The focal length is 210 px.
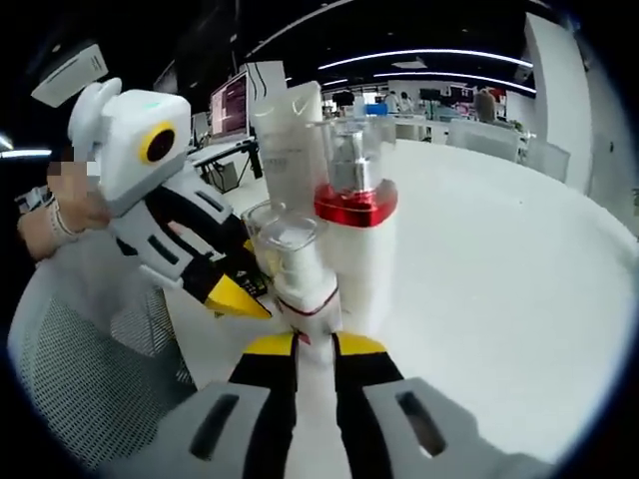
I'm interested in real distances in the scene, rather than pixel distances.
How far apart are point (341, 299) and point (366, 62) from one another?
5813mm

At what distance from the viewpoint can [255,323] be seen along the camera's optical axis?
0.629ft

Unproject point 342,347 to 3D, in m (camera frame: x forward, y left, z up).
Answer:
(0.089, -0.012, -0.051)

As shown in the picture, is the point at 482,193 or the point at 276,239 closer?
the point at 276,239

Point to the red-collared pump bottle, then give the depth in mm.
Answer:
(354, 234), 96 mm

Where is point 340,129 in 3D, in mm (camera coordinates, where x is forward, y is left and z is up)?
(85, -10, 49)

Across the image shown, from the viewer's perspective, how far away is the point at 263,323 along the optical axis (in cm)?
19.1

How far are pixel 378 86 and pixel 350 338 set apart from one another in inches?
237.01

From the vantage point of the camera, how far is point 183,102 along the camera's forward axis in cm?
8.9

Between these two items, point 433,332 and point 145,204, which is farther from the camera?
point 433,332

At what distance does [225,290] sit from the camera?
12.3 centimetres

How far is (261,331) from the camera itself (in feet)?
0.60

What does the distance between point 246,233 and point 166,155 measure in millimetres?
85

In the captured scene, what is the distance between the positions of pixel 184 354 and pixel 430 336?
240mm

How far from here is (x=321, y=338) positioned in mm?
120

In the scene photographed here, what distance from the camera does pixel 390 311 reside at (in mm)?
182

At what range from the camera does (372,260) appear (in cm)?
10.4

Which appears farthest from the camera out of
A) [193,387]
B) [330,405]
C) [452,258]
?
[452,258]

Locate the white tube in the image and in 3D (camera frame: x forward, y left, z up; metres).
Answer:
[292,140], at (0.110, 0.015, 0.056)
